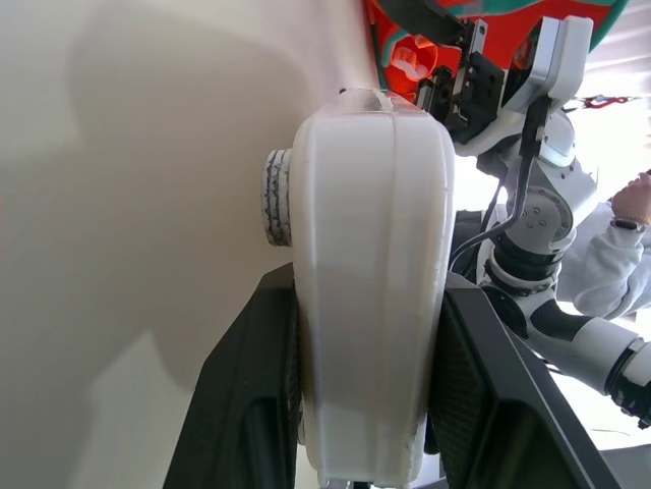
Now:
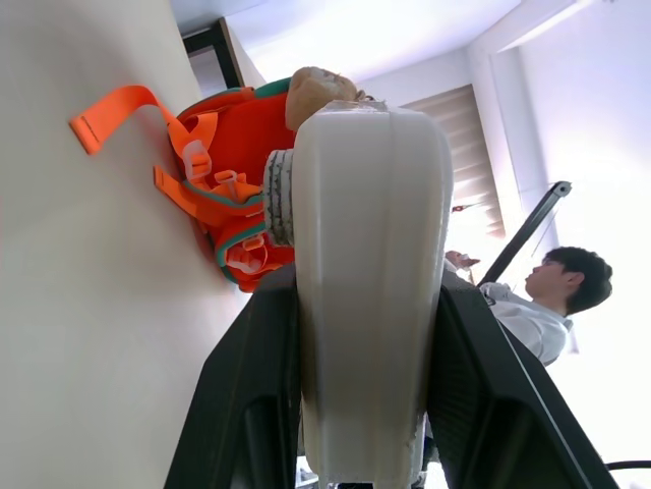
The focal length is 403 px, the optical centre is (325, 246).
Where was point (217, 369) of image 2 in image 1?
on the gripper
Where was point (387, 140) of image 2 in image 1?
moved
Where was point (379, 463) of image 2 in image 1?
moved
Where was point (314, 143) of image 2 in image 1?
moved
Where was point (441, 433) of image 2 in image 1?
on the gripper
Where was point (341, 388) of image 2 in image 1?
moved
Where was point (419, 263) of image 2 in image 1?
moved
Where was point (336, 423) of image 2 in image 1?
moved
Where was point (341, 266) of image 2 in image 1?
moved
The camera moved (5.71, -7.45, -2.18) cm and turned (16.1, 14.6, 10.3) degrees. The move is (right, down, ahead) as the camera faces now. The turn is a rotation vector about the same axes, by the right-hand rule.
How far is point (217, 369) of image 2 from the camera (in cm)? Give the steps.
Same point in image 1: it moves with the camera, so can't triangulate
Estimated depth ~ 6.1 cm
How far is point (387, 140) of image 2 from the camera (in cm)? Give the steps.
Same point in image 1: it moved, so can't triangulate
Estimated depth ~ 6.4 cm
